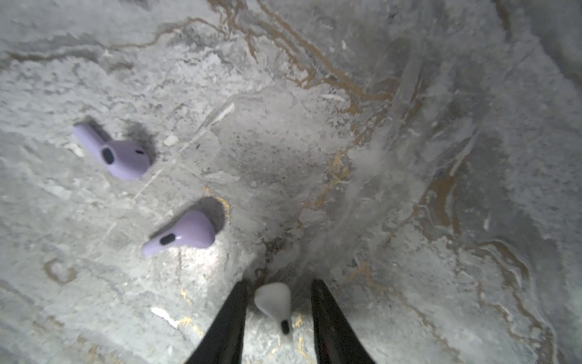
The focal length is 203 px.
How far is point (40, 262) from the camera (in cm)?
9.3
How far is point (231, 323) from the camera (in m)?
0.068
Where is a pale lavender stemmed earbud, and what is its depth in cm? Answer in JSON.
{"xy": [126, 158], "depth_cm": 7.5}
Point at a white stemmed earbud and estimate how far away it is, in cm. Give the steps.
Pixel: (272, 300)
Endpoints: (257, 308), (291, 308)
Size in the image = 291 - 257 = 34 px
True size ~ 1.5 cm
Distance = focal length * true size / size in the image = 203 * 1.5 / 34 = 9.0 cm
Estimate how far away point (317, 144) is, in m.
0.089
